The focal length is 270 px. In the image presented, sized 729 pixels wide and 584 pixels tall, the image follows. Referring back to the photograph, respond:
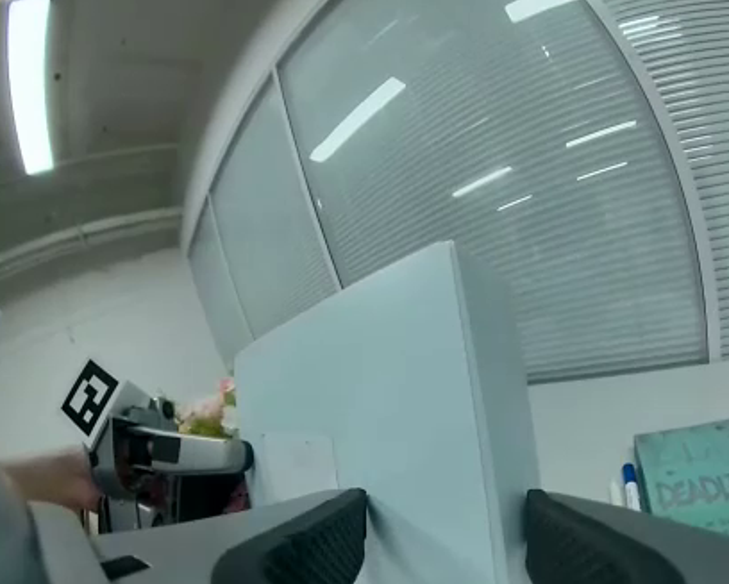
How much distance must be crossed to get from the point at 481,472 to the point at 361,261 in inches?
41.38

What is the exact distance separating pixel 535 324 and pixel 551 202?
0.332 m

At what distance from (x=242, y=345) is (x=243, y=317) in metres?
0.358

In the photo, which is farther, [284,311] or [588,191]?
[284,311]

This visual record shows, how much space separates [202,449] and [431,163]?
886 millimetres

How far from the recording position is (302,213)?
4.337 feet

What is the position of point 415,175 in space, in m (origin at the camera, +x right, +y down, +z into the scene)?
(0.150, -0.381, 0.869)

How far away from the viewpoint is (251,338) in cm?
214.5

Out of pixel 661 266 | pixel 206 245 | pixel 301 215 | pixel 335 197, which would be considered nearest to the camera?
pixel 661 266

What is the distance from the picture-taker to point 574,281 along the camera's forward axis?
1.849 ft

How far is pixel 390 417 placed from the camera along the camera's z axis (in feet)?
0.295

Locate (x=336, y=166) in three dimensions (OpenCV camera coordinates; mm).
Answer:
(-123, -505, 1117)

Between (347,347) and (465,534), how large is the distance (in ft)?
0.267

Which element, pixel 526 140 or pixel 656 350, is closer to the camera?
pixel 656 350

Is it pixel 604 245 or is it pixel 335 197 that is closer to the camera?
pixel 604 245

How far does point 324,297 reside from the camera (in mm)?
1316

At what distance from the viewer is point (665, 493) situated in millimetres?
121

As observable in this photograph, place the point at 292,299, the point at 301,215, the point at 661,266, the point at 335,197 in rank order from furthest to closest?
1. the point at 292,299
2. the point at 301,215
3. the point at 335,197
4. the point at 661,266

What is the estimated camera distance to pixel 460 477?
68mm

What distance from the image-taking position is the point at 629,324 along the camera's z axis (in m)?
0.462

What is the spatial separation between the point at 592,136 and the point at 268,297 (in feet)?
5.669

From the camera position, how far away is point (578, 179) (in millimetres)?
531

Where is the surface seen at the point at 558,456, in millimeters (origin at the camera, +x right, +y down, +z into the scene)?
(326, 276, 326)
